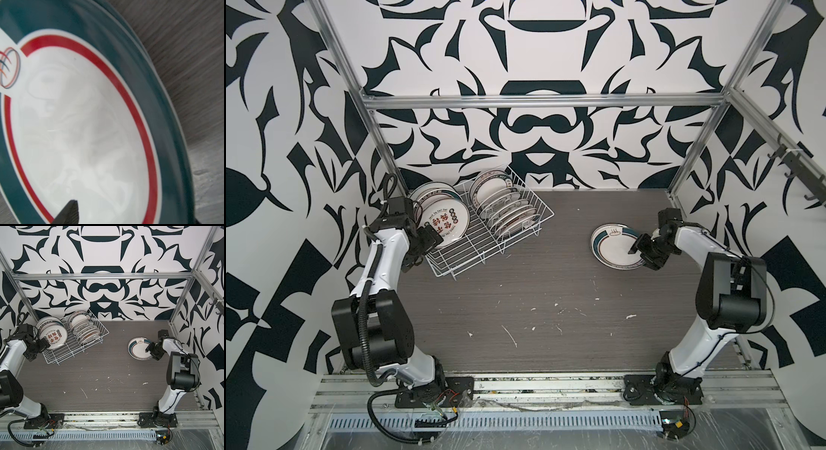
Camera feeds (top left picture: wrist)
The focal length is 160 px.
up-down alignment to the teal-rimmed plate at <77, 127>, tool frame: 0.03 m up
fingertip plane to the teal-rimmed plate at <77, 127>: 0.04 m
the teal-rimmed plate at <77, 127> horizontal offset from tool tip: 0.04 m left
